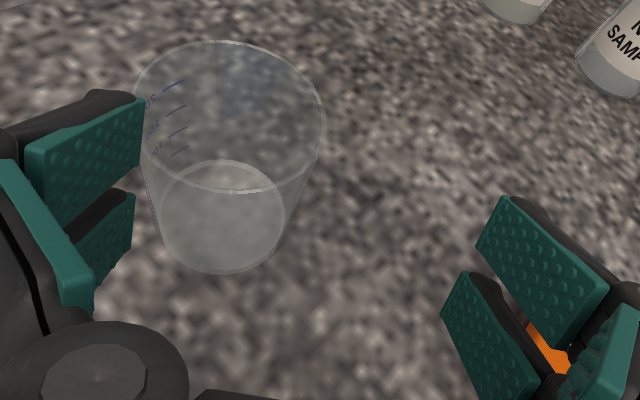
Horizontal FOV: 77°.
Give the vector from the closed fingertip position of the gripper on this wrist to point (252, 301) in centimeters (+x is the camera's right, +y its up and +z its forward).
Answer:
(-3.0, -4.2, 6.7)

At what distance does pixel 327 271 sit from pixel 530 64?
0.890ft

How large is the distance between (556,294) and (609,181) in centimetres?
26.2

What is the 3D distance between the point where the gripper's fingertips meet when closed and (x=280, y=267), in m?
0.085

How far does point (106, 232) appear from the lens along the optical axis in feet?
0.356

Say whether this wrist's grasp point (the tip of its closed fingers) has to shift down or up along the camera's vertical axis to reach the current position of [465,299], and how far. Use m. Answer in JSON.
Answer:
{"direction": "down", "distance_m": 0.025}

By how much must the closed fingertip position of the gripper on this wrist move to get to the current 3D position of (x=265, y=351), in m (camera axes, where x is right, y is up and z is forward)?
(-0.023, -0.063, 0.058)

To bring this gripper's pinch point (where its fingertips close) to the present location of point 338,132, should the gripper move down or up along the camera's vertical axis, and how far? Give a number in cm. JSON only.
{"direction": "up", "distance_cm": 5.1}

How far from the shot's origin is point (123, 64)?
9.57 inches

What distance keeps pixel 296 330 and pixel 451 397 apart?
0.083 meters

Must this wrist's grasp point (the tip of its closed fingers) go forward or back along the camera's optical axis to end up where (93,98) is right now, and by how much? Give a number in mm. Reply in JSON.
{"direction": "back", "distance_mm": 29}

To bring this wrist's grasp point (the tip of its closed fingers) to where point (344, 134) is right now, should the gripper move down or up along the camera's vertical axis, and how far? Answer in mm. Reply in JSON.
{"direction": "up", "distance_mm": 49}

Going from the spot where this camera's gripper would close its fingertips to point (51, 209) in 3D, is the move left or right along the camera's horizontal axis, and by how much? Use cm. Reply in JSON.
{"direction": "left", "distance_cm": 5.0}

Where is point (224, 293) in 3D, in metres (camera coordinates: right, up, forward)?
(-0.046, -0.045, 0.195)

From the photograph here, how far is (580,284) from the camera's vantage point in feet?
0.300

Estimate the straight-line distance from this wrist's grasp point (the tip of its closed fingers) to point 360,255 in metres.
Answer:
0.099

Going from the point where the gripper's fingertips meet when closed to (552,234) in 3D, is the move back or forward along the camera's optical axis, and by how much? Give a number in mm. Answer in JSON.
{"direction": "back", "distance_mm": 23}

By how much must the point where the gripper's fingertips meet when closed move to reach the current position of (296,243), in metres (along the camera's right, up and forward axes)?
(-0.010, -0.016, 0.087)

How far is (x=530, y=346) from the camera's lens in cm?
11.0

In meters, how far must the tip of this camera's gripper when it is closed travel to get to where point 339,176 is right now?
0.117
